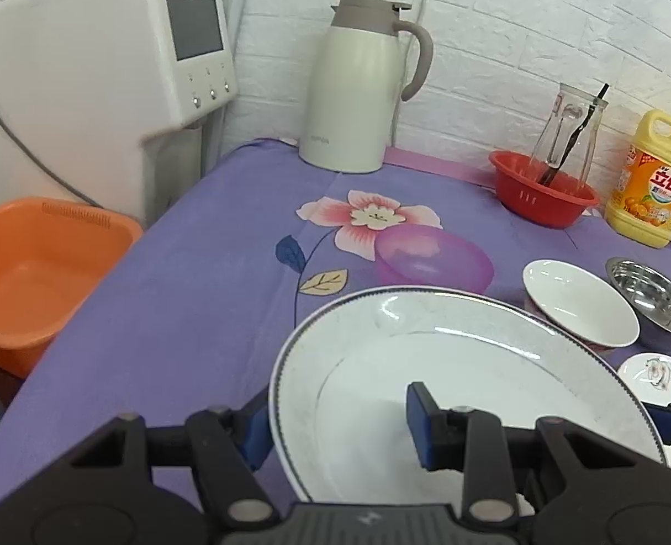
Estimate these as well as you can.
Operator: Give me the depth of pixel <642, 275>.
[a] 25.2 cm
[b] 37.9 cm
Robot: [b]
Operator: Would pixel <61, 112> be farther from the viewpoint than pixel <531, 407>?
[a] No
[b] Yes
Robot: [b]
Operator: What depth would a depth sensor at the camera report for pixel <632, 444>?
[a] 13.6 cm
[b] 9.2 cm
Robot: [a]
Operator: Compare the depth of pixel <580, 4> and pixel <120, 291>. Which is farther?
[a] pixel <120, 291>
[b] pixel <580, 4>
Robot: [b]
